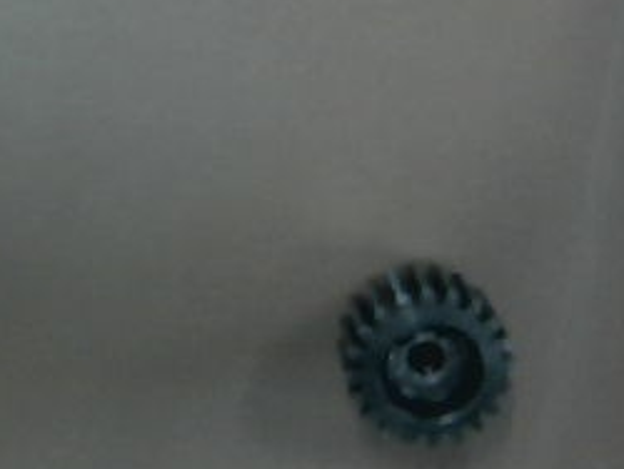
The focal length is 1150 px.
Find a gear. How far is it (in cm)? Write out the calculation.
Position in the image: (425, 350)
Edge pixels: (385, 276), (463, 432)
Size in the image = sqrt((463 - 385)**2 + (432 - 276)**2) = 174 px
Real size ~ 2.4 cm
Distance = focal length * real size / size in the image = 1150 * 2.4 / 174 = 15.9 cm
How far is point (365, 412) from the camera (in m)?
0.153
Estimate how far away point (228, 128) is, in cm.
14.7
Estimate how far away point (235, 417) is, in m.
0.154
